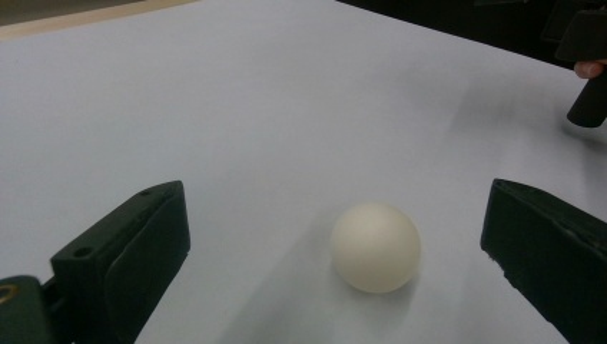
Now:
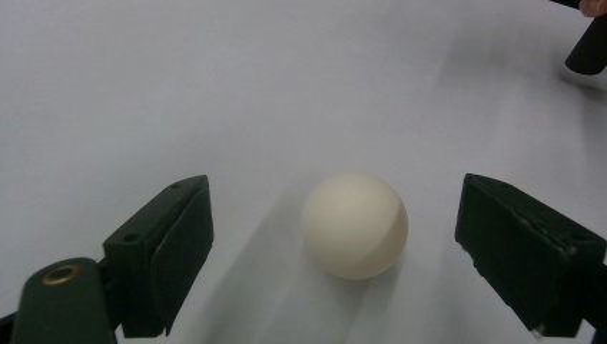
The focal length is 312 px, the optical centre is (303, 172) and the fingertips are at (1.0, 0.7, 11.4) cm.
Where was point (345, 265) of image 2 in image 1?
[368, 278]
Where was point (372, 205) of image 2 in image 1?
[392, 227]
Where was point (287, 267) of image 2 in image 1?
[315, 282]
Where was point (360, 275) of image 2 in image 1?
[380, 287]
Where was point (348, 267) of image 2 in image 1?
[371, 279]
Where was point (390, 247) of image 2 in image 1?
[407, 262]
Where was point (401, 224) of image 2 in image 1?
[416, 245]
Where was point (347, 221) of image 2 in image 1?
[370, 239]
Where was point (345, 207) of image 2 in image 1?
[369, 228]
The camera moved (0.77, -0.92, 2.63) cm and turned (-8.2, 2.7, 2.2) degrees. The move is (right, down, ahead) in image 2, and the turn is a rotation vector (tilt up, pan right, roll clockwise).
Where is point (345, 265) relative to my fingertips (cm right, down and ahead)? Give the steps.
In image 1: (368, 278)
Lens distortion: small
Corrected for the turn = (368, 278) rotated by (8.2, -2.7, -2.2) degrees = (354, 227)
Parallax in y = 227 - 265 = -38 px
Pixels from centre = 227 - 172 = 55 px
Depth = (focal length * move down - pixels from centre * move ahead) / parallax = (312 * (-0.92) - 55 * 2.63) / (-38) = (-287.04 - 144.65) / (-38) = -431.69 / (-38) = 11.4 cm
Right of the camera = (x - centre x) * depth / focal length = (345 - 303) * 11.4 / 312 = 1.5 cm
Down from the camera = (y - centre y) * depth / focal length = (265 - 172) * 11.4 / 312 = 3.4 cm
From the fingertips = (right, down, depth) - fingertips = (1.5, 3.4, 11.4) - (1.0, 0.7, 11.4) = (0.5, 2.7, 0.0) cm
Would closing now pinch that exact spot? no
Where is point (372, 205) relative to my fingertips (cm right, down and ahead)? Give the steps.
In image 1: (392, 227)
Lens distortion: small
Corrected for the turn = (392, 227) rotated by (8.2, -2.7, -2.2) degrees = (376, 178)
Parallax in y = 178 - 205 = -27 px
Pixels from centre = 178 - 172 = 6 px
Depth = (focal length * move down - pixels from centre * move ahead) / parallax = (312 * (-0.92) - 6 * 2.63) / (-27) = (-287.04 - 15.78) / (-27) = -302.82 / (-27) = 11.2 cm
Right of the camera = (x - centre x) * depth / focal length = (372 - 303) * 11.2 / 312 = 2.5 cm
Down from the camera = (y - centre y) * depth / focal length = (205 - 172) * 11.2 / 312 = 1.2 cm
From the fingertips = (right, down, depth) - fingertips = (2.5, 1.2, 11.2) - (1.0, 0.7, 11.4) = (1.5, 0.5, -0.2) cm
Would closing now pinch that exact spot? yes
